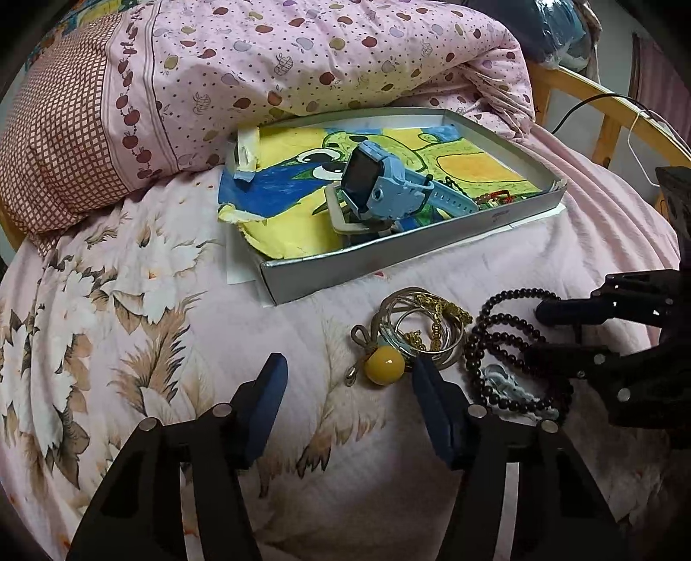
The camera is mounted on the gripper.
<question>Let me check the distance from the spot at pixel (x=260, y=350) to the spot at pixel (x=370, y=499). Give it in centimeters.</question>
<answer>9.2 centimeters</answer>
<question>Looking from the camera, how much further away is the spot at pixel (x=286, y=321) than the spot at pixel (x=203, y=380)? Give it in centimeters.</question>
<answer>2.6 centimeters</answer>
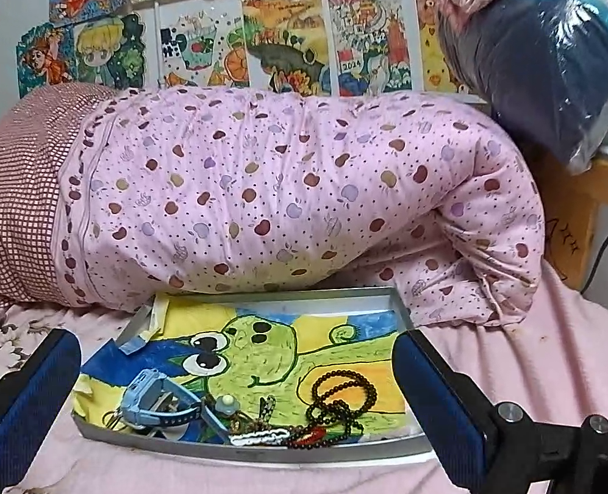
<question>Let me check the distance from the spot at pixel (x=460, y=248) to the spot at pixel (x=463, y=72). Give it in centimeters.</question>
<answer>43.6 centimeters</answer>
<question>Looking from the camera, how much further away is the spot at pixel (x=460, y=248) than the spot at pixel (x=512, y=397)? Give it in centimeters.</question>
<answer>15.6 centimeters</answer>
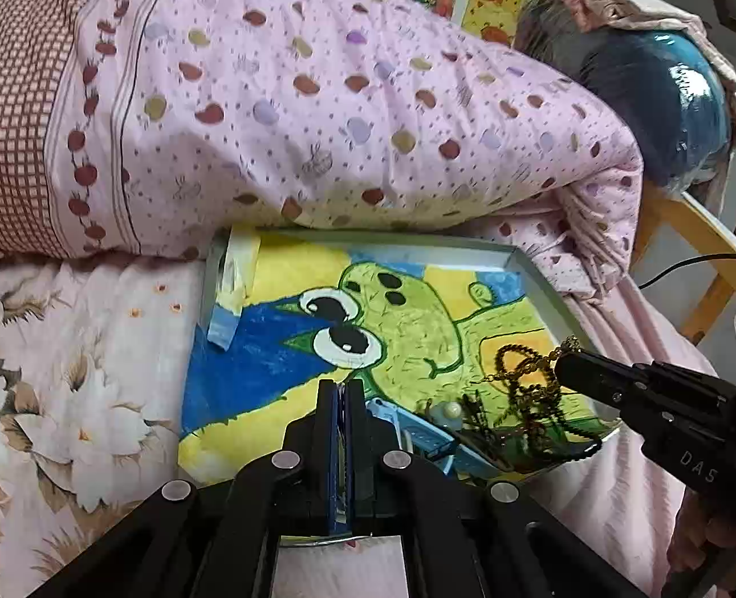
<question>Let me check the distance from the spot at pixel (x=467, y=311) to the spot at pixel (x=375, y=462). Give it in centimeters.</question>
<answer>28.0 centimeters</answer>
<question>Looking from the camera, how much further away is the spot at pixel (x=427, y=74) than the spot at pixel (x=212, y=451)? Give it in centimeters.</question>
<answer>11.3 centimeters</answer>
